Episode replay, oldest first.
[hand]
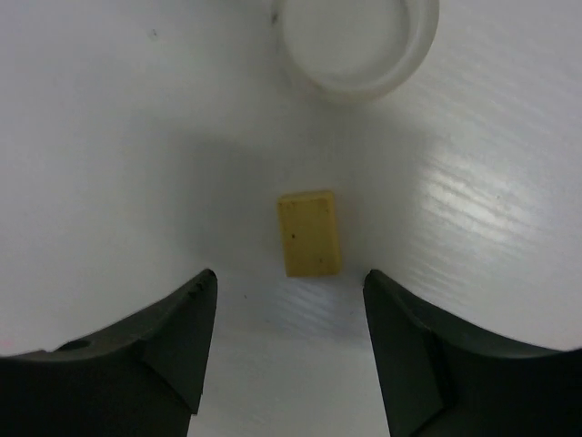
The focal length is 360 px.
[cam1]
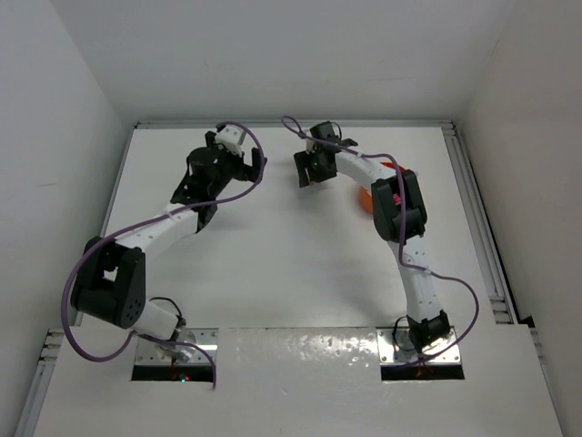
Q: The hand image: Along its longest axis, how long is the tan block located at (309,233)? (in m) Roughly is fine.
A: about 0.03 m
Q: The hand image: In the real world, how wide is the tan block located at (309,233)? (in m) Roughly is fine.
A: about 0.02 m
